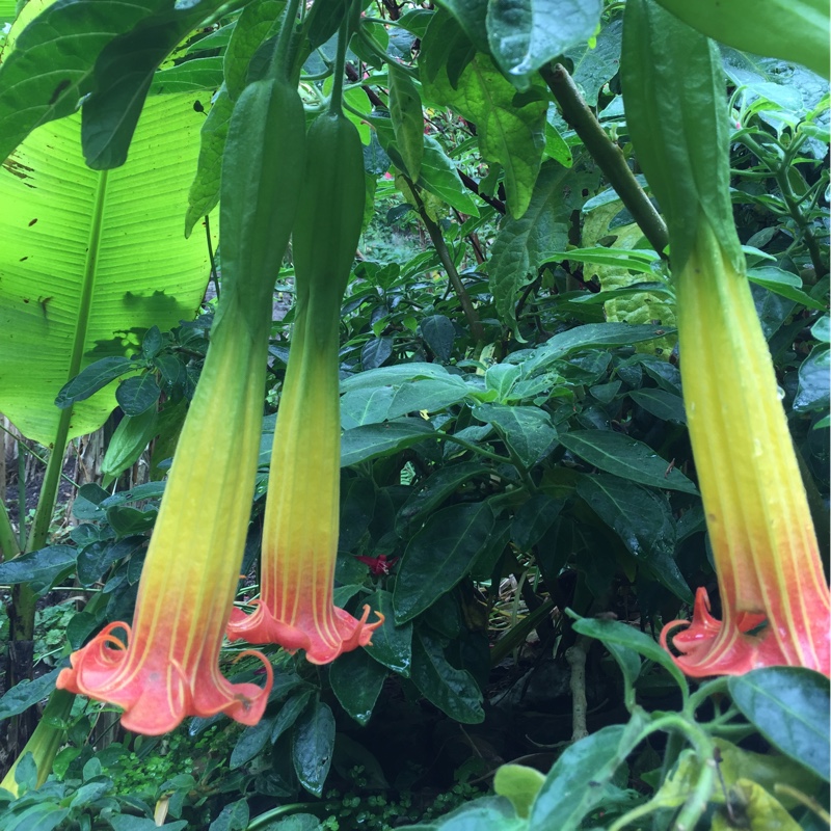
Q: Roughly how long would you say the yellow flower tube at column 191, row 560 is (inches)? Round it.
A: 5 in
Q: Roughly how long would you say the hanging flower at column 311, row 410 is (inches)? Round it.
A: 8 in
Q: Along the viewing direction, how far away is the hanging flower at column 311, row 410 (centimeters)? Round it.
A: 39 cm
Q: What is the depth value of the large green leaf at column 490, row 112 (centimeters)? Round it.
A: 46 cm
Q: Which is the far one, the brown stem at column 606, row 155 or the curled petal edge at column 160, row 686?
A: the brown stem
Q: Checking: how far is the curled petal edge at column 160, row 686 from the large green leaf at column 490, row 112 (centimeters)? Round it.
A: 26 cm
